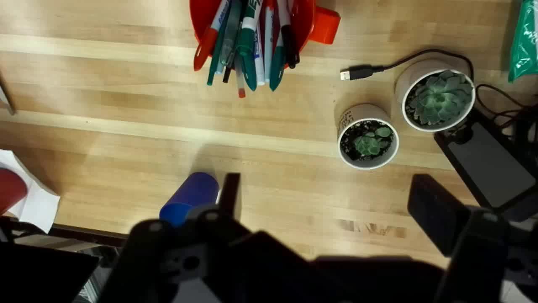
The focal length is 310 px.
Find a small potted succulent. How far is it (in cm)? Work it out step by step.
Pixel: (368, 141)
Edges: (368, 104), (368, 169)
Size in the image = 169 - 104 = 65 px
Real size: about 9.3 cm
Depth = focal length * real size / size in the image = 310 * 9.3 / 65 = 44.4 cm
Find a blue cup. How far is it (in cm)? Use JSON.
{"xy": [195, 196], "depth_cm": 49.8}
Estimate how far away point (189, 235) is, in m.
0.110
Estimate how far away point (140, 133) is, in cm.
53.5
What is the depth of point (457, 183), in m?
0.498
